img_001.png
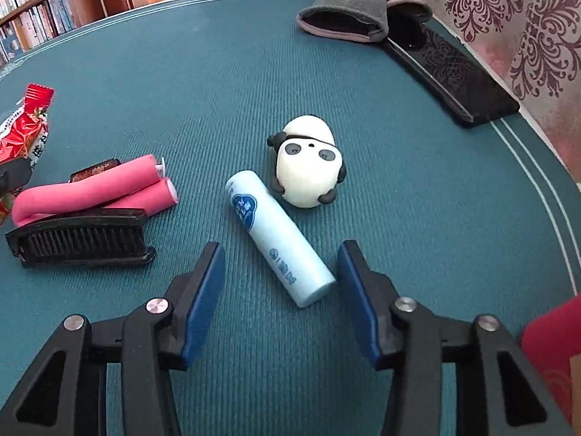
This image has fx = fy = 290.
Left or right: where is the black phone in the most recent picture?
right

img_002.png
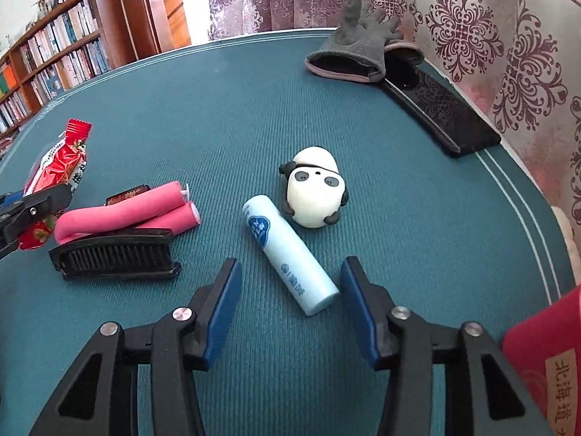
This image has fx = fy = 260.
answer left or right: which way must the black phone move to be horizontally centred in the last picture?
left

